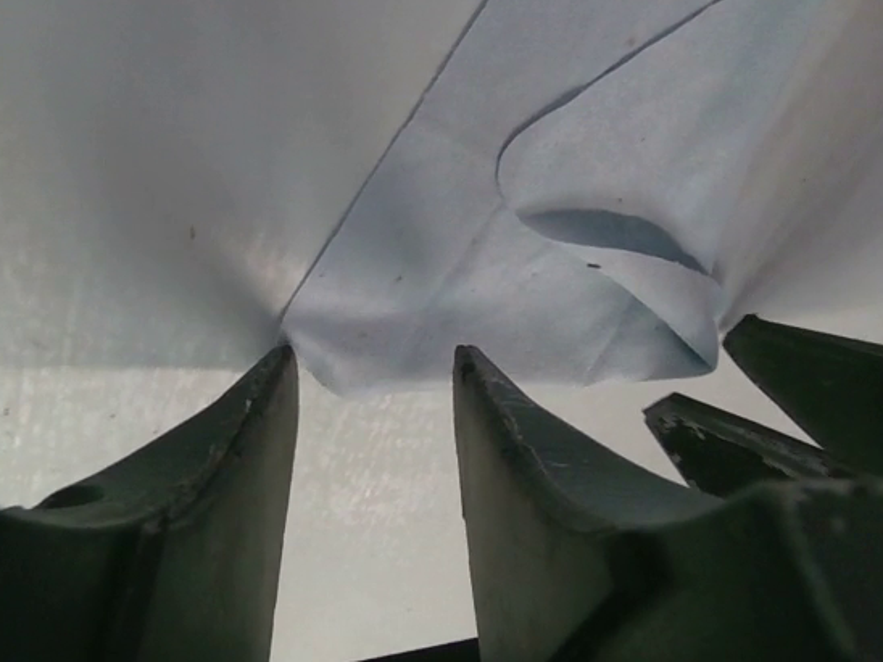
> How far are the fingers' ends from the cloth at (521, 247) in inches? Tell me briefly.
Straight-line range from the fingertips to the cloth: 1.7 in.
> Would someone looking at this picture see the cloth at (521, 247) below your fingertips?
No.
